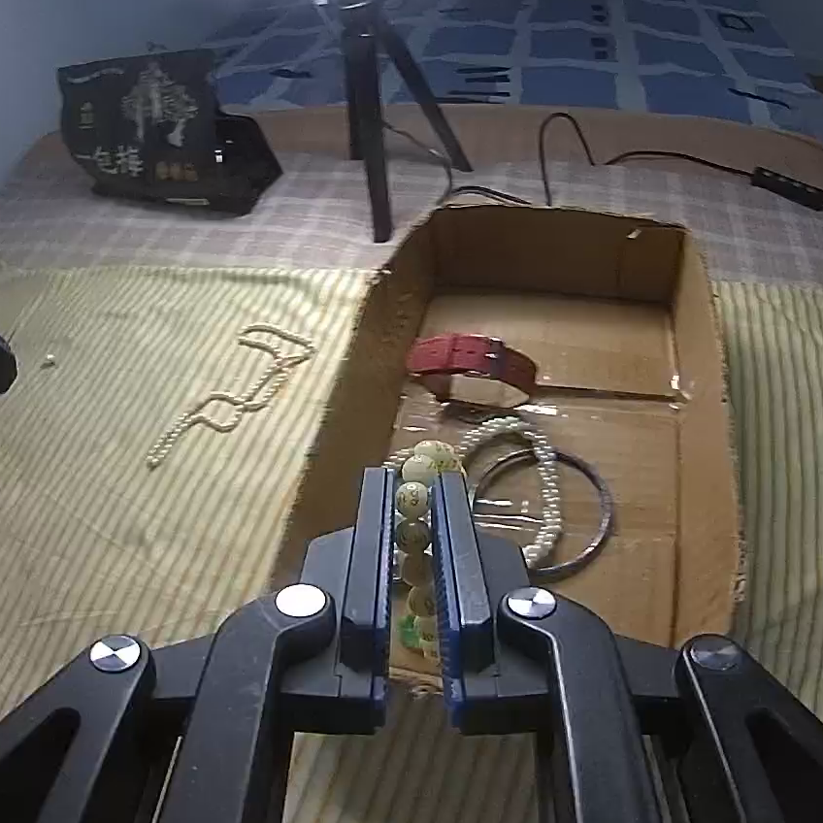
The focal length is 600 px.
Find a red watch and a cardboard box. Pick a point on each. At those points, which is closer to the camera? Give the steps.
Red watch: pixel (443, 356), depth ≈ 28.2 cm
Cardboard box: pixel (604, 299), depth ≈ 36.1 cm
Depths: 28.2 < 36.1
Answer: red watch
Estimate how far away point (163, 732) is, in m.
0.062
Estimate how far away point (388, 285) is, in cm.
32.8
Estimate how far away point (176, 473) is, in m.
0.325
